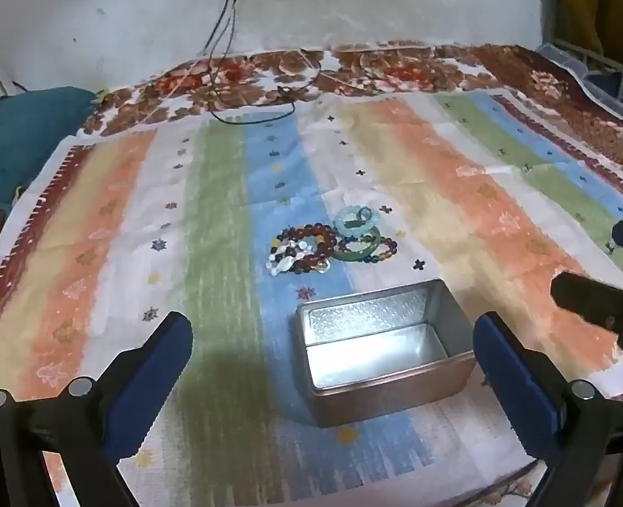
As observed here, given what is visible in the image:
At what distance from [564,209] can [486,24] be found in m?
0.942

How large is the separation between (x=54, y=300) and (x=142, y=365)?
1.434 ft

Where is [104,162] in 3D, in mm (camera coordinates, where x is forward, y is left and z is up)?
(666, 471, 191)

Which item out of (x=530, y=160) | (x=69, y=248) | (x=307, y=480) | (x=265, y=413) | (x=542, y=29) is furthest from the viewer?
(x=542, y=29)

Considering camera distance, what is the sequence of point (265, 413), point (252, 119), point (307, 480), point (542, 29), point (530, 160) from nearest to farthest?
point (307, 480) → point (265, 413) → point (530, 160) → point (252, 119) → point (542, 29)

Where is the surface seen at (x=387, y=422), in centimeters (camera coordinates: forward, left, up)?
(27.3, -6.3, -14.8)

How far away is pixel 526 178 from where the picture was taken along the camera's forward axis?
0.544 m

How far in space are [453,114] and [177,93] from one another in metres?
0.769

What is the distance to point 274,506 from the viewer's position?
0.217 m

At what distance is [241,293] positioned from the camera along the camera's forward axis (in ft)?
1.300

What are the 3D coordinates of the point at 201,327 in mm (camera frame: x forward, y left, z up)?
(360, 120, -81)

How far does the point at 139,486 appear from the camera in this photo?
0.741 ft

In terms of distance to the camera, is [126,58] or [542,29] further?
[542,29]

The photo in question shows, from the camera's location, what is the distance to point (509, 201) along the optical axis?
0.496m

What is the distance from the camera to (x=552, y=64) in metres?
0.912

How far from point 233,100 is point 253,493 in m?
0.877

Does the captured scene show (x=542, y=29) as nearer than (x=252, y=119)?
No

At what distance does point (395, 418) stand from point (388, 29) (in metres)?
1.139

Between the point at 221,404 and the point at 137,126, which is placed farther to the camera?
the point at 137,126

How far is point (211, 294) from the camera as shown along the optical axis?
0.395 meters

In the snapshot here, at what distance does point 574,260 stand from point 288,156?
51.5cm

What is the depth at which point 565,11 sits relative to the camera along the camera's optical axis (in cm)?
78.3

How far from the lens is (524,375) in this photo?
0.241 feet
